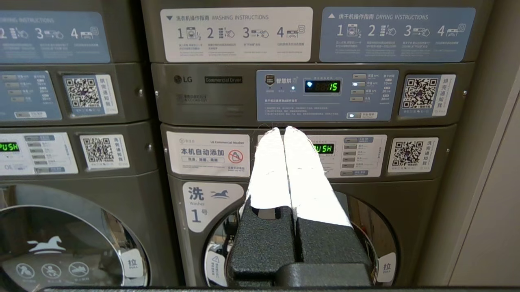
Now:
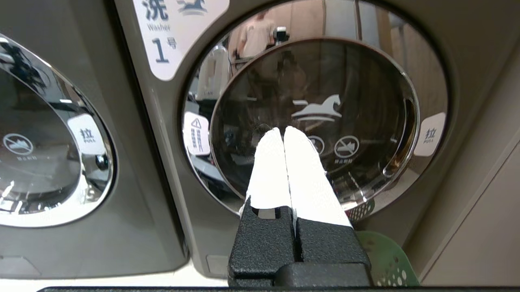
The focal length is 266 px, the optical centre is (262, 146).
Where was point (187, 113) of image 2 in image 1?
[209, 252]
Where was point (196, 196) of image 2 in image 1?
out of view
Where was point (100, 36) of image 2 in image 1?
[155, 201]
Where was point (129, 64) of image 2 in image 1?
[170, 214]
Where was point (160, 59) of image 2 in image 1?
[195, 220]
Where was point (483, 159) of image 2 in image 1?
[434, 283]
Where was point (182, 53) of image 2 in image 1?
[210, 218]
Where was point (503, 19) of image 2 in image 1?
[417, 200]
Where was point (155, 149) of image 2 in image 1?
[179, 270]
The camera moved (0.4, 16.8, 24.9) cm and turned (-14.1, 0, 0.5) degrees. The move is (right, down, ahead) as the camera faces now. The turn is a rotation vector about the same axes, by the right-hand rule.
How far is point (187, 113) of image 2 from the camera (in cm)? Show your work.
In image 1: (209, 252)
Lens distortion: small
Without the rotation = (209, 252) rotated by (14.1, 0, -0.5) degrees = (213, 182)
Parallax in y = 182 - 113 = 69 px
Pixels from centre = 182 - 146 = 36 px
Depth = (focal length * move down - pixels from centre * move ahead) / parallax = (266 * 16.8 - 36 * 24.9) / 69 = (4468.8 - 896.4) / 69 = 3572.4 / 69 = 51.8 cm
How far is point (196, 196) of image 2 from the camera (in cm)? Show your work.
In image 1: out of view, so can't triangulate
Depth by eye ~ 65.3 cm
